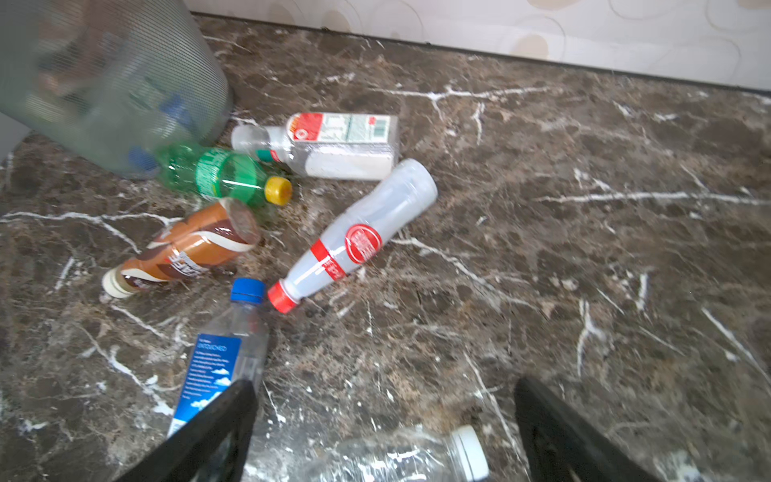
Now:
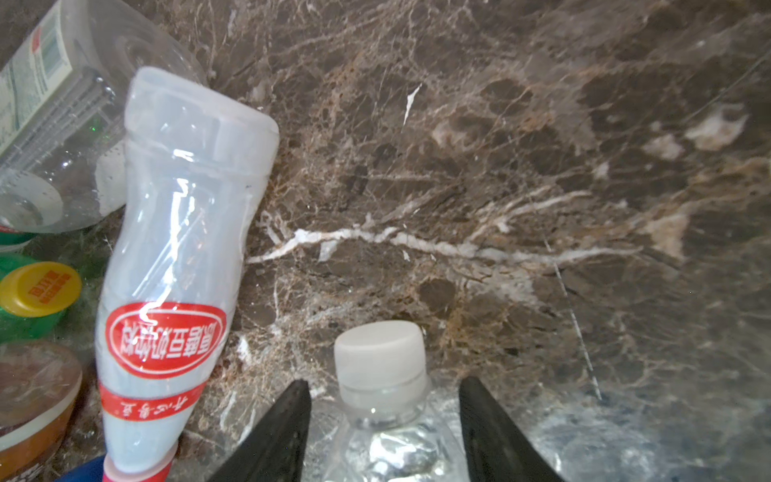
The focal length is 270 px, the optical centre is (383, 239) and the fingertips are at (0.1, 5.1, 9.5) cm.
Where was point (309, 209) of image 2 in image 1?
[422, 233]
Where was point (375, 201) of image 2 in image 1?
[453, 245]
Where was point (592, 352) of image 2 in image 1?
[512, 335]
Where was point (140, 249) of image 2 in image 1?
[376, 207]
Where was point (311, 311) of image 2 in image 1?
[405, 272]
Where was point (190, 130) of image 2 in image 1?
[419, 183]
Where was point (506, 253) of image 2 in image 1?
[495, 289]
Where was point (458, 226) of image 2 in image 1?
[481, 271]
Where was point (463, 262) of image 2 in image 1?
[478, 284]
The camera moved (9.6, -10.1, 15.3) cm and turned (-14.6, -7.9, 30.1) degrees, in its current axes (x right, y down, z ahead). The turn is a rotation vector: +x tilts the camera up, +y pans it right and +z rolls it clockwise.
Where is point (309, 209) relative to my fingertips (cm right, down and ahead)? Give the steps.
Same point in image 1: (422, 233)
Lens distortion: small
Corrected for the turn = (422, 233) rotated by (14.6, 7.9, -30.1) degrees = (435, 133)
Shift in x = 435 − 309 = 126 px
Pixels from centre = 435 − 383 = 52 px
Depth = (focal length × move right − pixels from centre × move ahead) ÷ shift = (270 × 9.6 − 52 × 15.3) ÷ 126 = (2592 − 795.6) ÷ 126 = 1796.4 ÷ 126 = 14.3 cm
Right of the camera = (x − centre x) × depth ÷ focal length = (309 − 383) × 14.3 ÷ 270 = -3.9 cm
Down from the camera = (y − centre y) × depth ÷ focal length = (209 − 239) × 14.3 ÷ 270 = -1.6 cm
Offset = (right, down, depth) − fingertips = (-3.9, -1.6, 14.3) − (0.1, 5.1, 9.5) = (-4.0, -6.7, 4.8) cm
Would closing now pinch that exact spot? no
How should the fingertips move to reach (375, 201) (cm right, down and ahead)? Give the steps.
Same point in image 1: (453, 245)
Lens distortion: small
Corrected for the turn = (453, 245) rotated by (14.6, 7.9, -30.1) degrees = (471, 127)
Shift in x = 471 − 375 = 96 px
Pixels from centre = 471 − 383 = 88 px
Depth = (focal length × move right − pixels from centre × move ahead) ÷ shift = (270 × 9.6 − 88 × 15.3) ÷ 96 = (2592 − 1346.4) ÷ 96 = 1245.6 ÷ 96 = 13.0 cm
Right of the camera = (x − centre x) × depth ÷ focal length = (375 − 383) × 13.0 ÷ 270 = -0.4 cm
Down from the camera = (y − centre y) × depth ÷ focal length = (201 − 239) × 13.0 ÷ 270 = -1.8 cm
Offset = (right, down, depth) − fingertips = (-0.4, -1.8, 13.0) − (0.1, 5.1, 9.5) = (-0.5, -6.9, 3.5) cm
Would closing now pinch that exact spot? no
